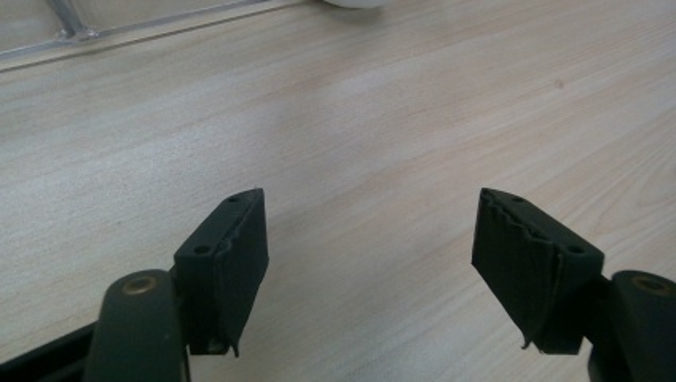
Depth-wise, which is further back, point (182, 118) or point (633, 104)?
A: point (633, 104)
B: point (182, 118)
A
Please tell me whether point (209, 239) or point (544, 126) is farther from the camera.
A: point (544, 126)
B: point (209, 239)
A
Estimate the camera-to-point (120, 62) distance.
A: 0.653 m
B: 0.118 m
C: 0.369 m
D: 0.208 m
B
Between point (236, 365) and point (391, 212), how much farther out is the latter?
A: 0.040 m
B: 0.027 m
B
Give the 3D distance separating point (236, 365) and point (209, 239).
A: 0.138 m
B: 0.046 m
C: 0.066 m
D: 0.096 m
C
